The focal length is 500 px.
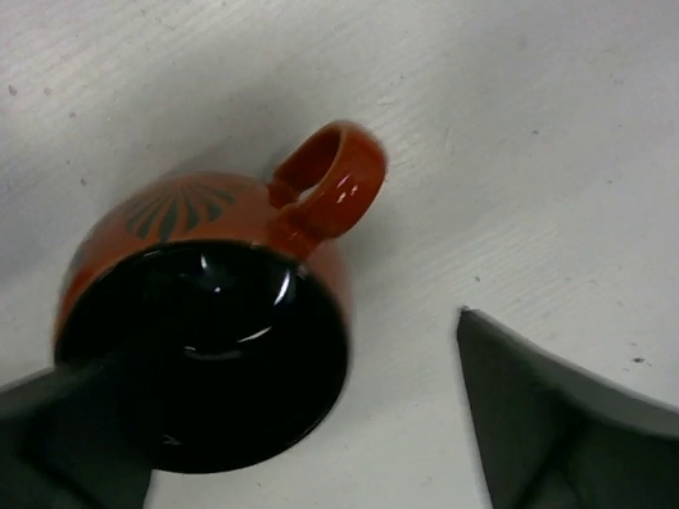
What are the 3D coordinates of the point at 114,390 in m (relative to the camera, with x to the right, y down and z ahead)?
(-0.047, 0.029, 0.105)

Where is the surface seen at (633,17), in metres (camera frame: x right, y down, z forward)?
(0.101, -0.081, 0.170)

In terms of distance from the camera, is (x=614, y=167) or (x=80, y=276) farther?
(x=614, y=167)

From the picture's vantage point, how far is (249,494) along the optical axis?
0.221m

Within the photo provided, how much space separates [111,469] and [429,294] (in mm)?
129

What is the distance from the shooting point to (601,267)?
20.8cm

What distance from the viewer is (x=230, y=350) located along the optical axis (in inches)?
5.68

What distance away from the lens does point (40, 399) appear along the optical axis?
8.3cm

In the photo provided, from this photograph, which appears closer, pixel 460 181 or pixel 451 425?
pixel 460 181

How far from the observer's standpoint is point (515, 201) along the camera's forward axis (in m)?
0.189

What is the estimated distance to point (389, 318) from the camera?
0.199 meters

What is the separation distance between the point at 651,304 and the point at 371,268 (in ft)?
0.438

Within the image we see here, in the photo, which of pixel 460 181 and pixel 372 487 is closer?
pixel 460 181

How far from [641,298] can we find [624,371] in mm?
40

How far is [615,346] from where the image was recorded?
227 mm

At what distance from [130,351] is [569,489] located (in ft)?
0.308

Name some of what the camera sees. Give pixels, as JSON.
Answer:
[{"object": "orange-red cup", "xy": [220, 332]}]

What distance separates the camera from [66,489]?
87 millimetres
